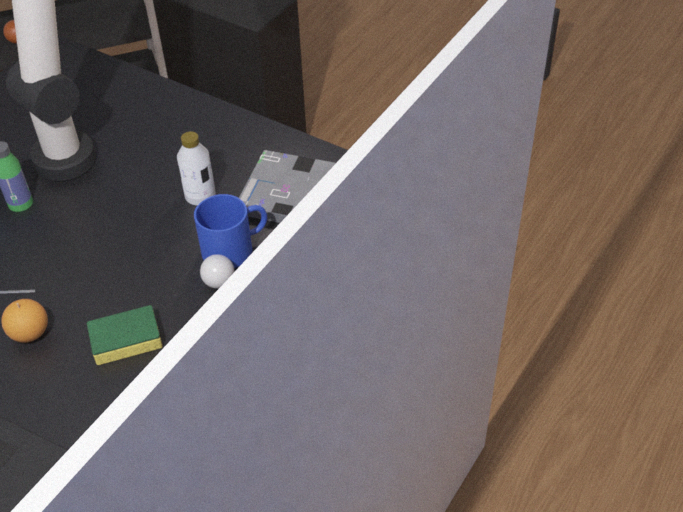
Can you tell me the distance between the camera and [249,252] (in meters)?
1.64

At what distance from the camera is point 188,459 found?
925 mm

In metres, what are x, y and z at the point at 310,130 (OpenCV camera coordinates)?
(-0.101, -0.409, 3.097)

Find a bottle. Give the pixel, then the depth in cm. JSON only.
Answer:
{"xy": [195, 169], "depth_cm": 167.7}

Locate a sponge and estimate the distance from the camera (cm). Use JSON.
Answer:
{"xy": [124, 335], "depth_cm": 149.9}

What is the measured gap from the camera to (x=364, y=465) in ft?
4.79

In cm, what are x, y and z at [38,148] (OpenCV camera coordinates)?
(-57.5, -20.3, 180.6)

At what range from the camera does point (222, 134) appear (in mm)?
1876

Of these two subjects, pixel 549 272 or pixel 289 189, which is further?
pixel 549 272

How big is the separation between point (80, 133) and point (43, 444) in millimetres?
680

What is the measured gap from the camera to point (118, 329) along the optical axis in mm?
1508

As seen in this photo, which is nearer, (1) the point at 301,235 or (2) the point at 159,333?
(1) the point at 301,235

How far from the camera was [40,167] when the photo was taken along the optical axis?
5.830 feet

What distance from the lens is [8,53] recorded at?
2.36 metres

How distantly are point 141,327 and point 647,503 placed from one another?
129.6 centimetres

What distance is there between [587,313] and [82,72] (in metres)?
1.43

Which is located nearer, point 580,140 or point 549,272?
point 549,272

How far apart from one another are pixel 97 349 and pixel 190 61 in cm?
150.3

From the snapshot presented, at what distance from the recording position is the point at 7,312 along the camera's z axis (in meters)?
1.50
